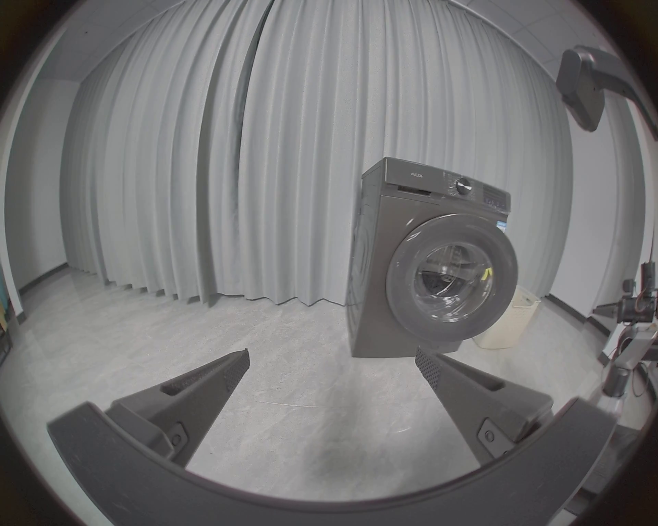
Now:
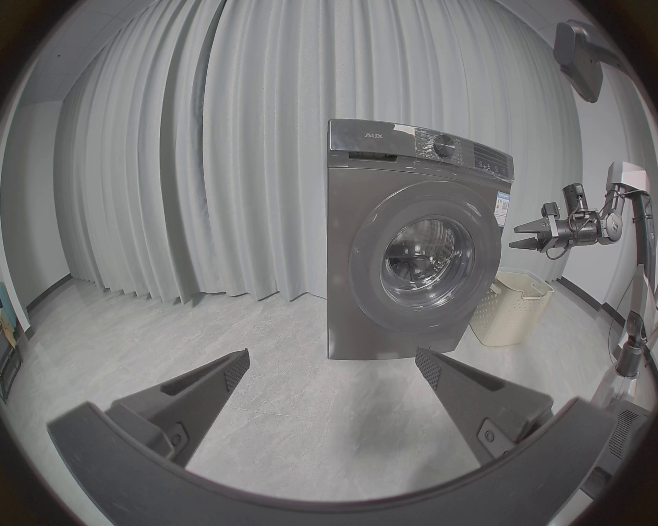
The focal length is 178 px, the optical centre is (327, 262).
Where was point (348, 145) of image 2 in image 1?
[397, 180]
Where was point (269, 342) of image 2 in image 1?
[294, 343]
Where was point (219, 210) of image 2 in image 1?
[249, 216]
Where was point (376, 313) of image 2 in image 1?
[403, 314]
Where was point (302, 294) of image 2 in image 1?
[318, 300]
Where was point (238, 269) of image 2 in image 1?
[260, 273]
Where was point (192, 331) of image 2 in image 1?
[212, 330]
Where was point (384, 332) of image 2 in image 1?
[404, 332]
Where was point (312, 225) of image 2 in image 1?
[337, 238]
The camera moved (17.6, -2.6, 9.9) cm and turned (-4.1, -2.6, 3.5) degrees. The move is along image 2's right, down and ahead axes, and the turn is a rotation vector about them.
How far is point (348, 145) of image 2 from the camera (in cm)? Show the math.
In image 1: (397, 180)
Lens distortion: too large to triangulate
Depth ~ 37.0 cm
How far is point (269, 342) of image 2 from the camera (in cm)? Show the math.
In image 1: (294, 343)
Lens distortion: too large to triangulate
Depth ~ 78.5 cm
